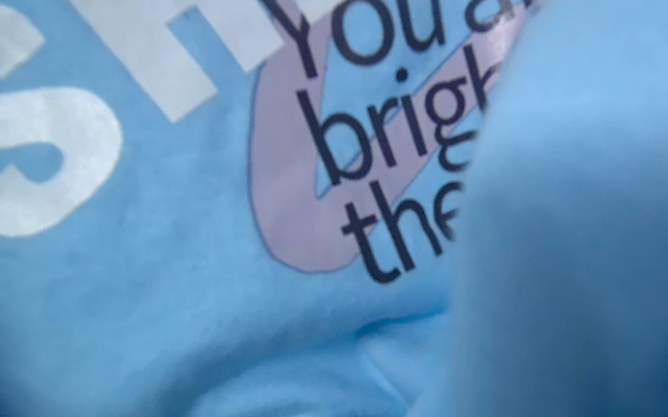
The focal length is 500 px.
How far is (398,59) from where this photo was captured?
10.1 centimetres

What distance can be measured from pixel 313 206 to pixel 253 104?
0.81 inches

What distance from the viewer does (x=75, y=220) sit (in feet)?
0.284

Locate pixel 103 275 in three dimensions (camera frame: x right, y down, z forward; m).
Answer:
(-0.037, 0.011, 0.087)

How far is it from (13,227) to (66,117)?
18 mm

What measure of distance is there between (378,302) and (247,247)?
0.029 m

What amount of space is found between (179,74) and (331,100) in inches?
1.07

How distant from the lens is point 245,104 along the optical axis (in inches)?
3.75

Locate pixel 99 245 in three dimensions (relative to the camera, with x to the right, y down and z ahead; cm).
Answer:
(-3.8, 0.6, 8.7)

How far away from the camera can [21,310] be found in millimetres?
86

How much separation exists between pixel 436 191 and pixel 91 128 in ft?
0.208

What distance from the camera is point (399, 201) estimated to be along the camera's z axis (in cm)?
10.4

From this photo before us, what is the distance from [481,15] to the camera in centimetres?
10.2

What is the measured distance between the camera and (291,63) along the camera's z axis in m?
0.097

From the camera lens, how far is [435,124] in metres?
0.104

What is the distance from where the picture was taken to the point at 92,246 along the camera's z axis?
0.087 metres

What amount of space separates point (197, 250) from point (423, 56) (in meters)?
0.056

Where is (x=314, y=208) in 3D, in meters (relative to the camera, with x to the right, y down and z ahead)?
(-0.003, 0.000, 0.099)
